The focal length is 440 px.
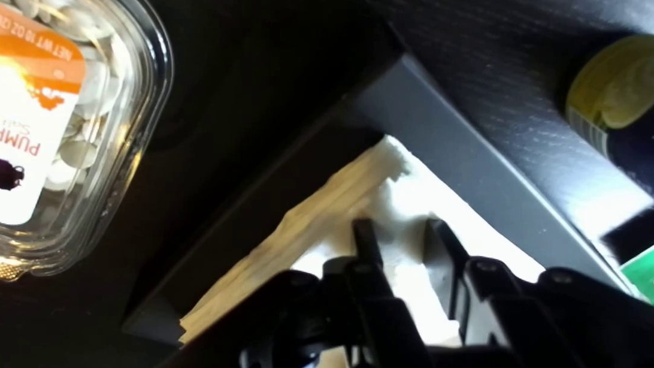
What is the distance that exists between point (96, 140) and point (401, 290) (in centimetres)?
14.4

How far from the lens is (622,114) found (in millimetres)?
191

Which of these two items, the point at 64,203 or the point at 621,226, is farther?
the point at 621,226

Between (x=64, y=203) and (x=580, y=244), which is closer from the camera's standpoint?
(x=64, y=203)

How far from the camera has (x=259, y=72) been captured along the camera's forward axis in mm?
220

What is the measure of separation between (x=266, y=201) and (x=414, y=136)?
8.1 centimetres

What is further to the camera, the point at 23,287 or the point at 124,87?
the point at 23,287

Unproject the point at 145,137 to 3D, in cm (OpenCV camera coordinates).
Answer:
(-7.1, -1.8, 17.2)

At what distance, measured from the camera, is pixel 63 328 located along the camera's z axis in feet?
1.039

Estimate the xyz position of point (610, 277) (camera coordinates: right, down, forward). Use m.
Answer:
(0.165, 0.055, 0.257)

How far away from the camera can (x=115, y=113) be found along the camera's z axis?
16.4 cm

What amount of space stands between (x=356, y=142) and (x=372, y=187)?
0.083 ft

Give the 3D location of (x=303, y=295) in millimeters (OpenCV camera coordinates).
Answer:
(-6, 29, 112)

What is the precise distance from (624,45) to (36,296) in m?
0.377

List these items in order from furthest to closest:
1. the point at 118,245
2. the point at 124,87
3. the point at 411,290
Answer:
the point at 118,245 → the point at 411,290 → the point at 124,87

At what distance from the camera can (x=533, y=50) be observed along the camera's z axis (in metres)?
0.221

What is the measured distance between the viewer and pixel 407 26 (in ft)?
0.695

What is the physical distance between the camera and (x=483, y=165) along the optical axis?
0.696 ft

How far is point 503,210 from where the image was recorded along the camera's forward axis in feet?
0.759

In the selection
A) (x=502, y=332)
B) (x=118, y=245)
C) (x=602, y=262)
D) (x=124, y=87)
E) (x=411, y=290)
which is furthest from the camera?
(x=118, y=245)

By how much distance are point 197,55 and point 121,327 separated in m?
0.162

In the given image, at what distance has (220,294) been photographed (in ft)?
0.801
